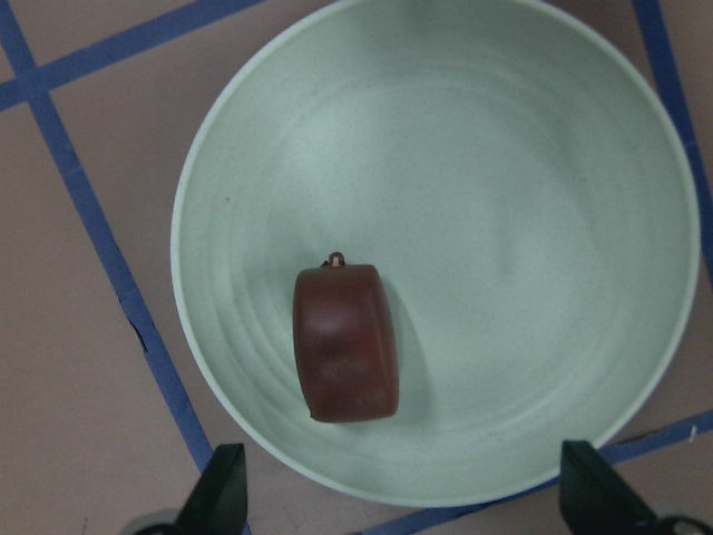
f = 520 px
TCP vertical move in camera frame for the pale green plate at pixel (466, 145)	up
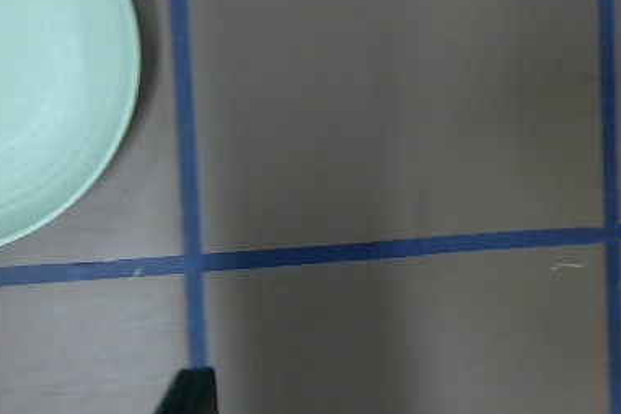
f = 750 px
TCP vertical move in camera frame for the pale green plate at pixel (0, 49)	up
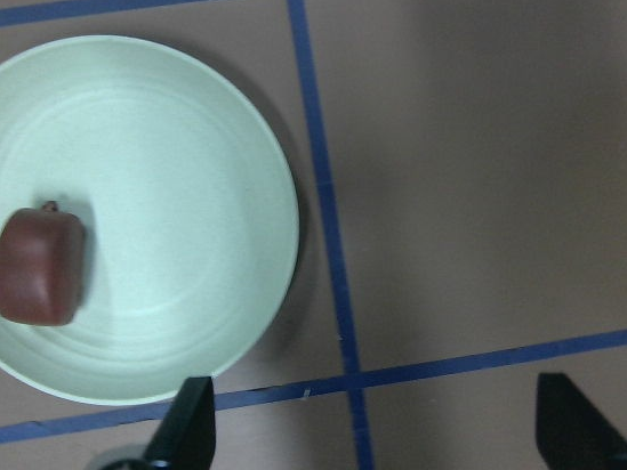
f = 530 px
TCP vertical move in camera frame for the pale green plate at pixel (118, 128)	up
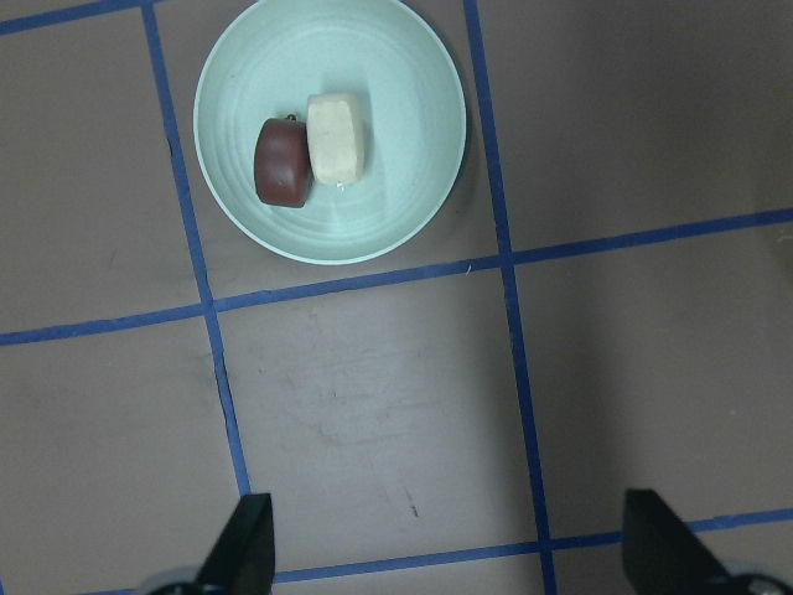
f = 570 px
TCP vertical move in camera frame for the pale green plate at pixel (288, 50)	up
